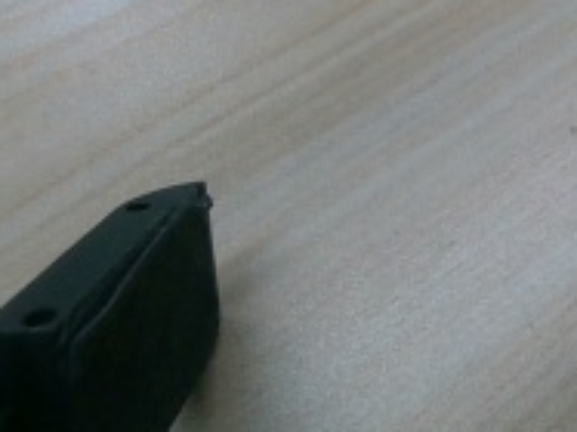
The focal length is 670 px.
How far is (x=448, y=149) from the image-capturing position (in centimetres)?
11.5

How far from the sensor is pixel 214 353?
0.108m

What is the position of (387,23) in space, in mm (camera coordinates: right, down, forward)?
(19, -38, 129)

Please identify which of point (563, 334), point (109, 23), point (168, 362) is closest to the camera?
point (168, 362)

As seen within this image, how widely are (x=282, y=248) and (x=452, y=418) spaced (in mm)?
38

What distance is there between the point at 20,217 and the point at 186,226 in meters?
0.055

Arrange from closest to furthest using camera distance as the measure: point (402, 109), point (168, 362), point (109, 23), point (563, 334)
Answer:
point (168, 362) → point (563, 334) → point (402, 109) → point (109, 23)

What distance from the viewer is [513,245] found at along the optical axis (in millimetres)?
106

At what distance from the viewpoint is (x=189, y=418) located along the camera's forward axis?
104 millimetres

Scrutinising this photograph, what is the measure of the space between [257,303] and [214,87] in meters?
0.044

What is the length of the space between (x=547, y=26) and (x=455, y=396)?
0.241 ft

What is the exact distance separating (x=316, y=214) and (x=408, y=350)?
2.8 cm

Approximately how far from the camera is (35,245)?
12.1 centimetres

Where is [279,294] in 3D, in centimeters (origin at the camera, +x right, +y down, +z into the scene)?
(-0.1, 1.2, 11.0)

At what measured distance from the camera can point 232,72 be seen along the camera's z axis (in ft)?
0.427

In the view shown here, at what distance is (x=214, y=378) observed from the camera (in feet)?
0.348

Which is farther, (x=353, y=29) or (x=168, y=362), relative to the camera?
(x=353, y=29)

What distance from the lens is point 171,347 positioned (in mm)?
78

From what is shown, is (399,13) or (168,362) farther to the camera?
(399,13)

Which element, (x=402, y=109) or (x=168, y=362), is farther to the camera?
(x=402, y=109)

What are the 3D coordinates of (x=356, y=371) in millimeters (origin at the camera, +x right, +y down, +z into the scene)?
(11, 23, 102)

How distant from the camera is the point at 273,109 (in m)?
0.125

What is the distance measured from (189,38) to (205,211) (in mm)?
63
